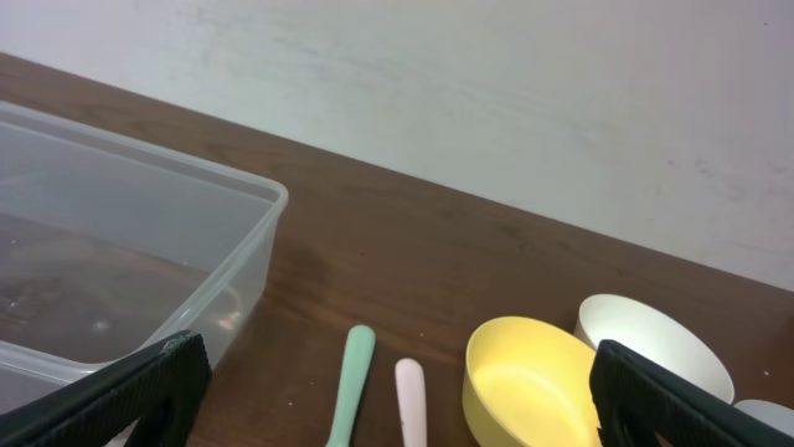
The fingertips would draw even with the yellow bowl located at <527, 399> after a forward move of 16 cm.
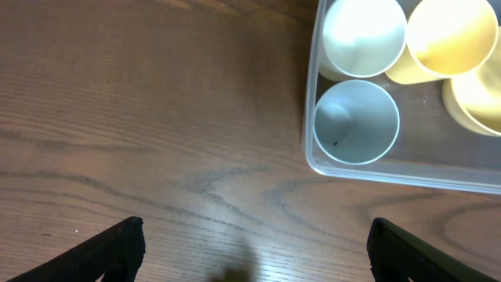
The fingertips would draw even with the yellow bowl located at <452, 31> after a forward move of 20 cm.
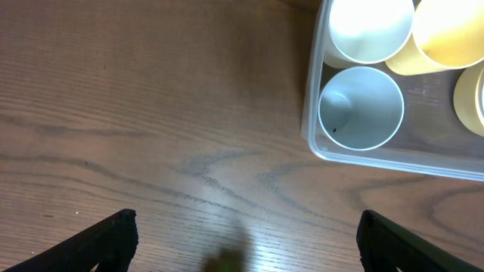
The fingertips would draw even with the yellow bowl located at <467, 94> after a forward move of 19 cm.
